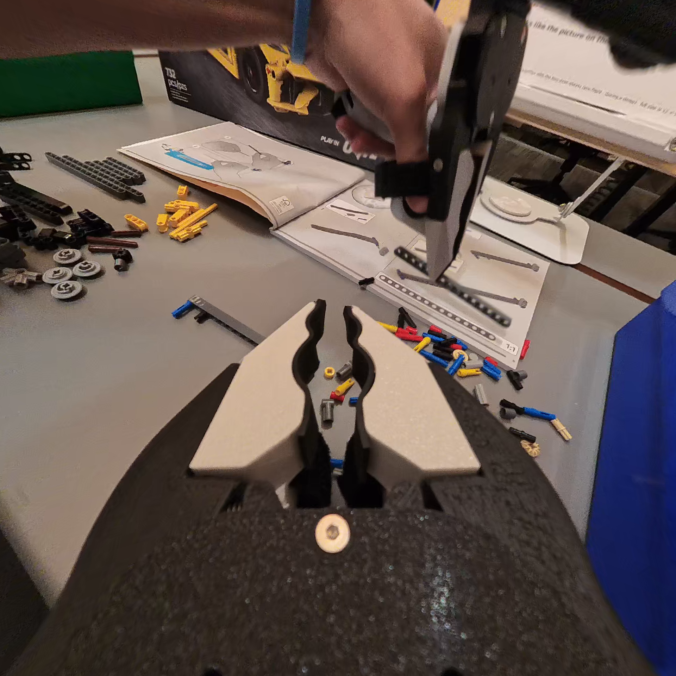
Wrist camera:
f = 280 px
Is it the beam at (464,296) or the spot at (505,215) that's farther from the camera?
spot at (505,215)
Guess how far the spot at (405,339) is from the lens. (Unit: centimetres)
24.3
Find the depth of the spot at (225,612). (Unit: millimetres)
41
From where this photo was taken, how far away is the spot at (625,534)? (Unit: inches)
5.7
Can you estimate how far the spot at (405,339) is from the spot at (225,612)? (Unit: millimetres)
219
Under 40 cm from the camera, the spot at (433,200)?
yes
